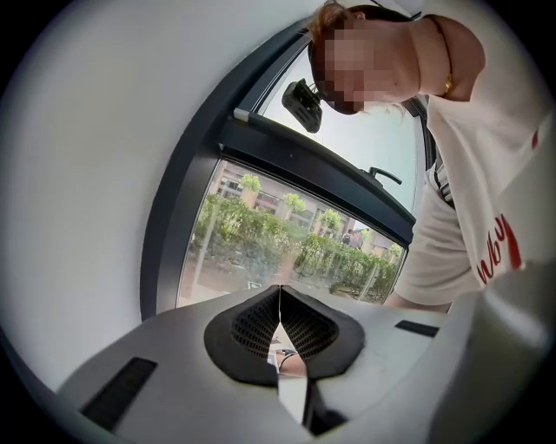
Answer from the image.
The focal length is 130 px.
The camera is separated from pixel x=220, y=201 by 0.371 m.
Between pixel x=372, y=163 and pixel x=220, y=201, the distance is 0.536 m.
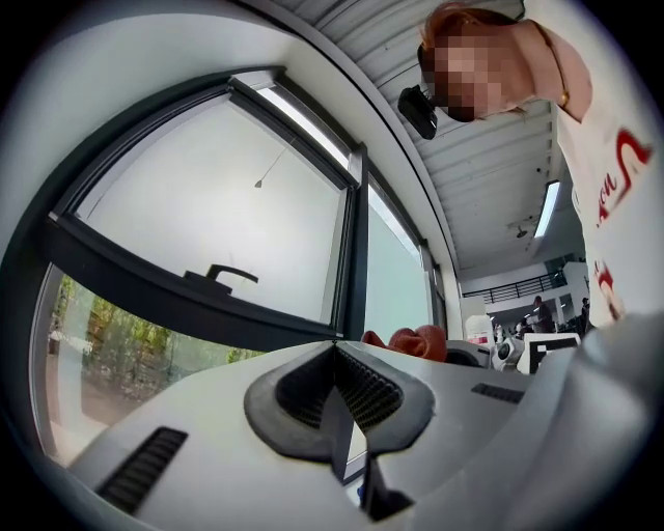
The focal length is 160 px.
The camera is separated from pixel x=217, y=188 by 0.393 m.
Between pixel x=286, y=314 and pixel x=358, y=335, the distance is 0.258 m.
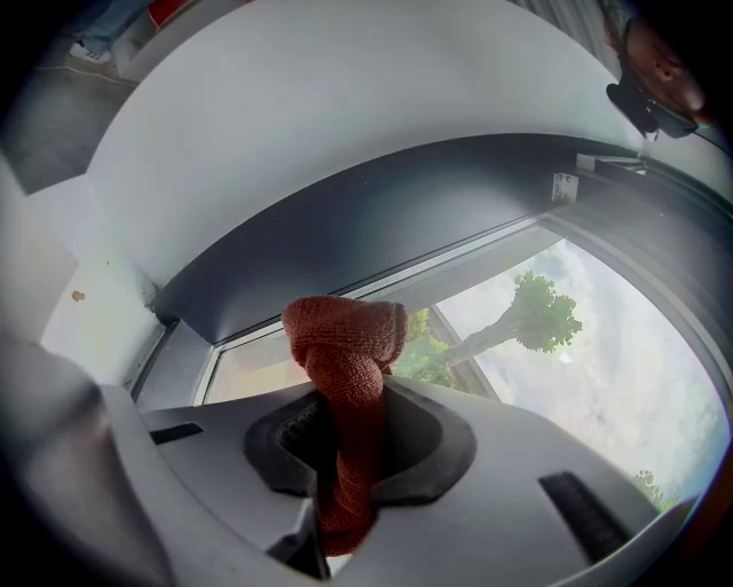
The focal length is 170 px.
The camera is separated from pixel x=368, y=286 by 0.206 m.
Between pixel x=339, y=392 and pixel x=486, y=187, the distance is 0.237 m.
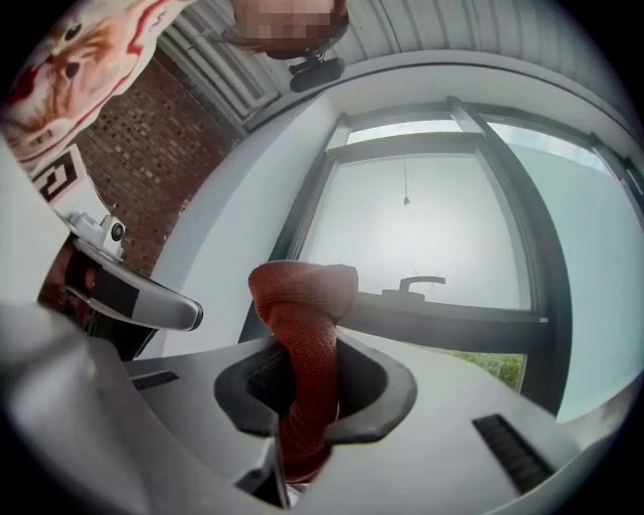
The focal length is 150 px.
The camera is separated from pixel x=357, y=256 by 0.540 m.
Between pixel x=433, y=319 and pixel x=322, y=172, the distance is 0.808 m.
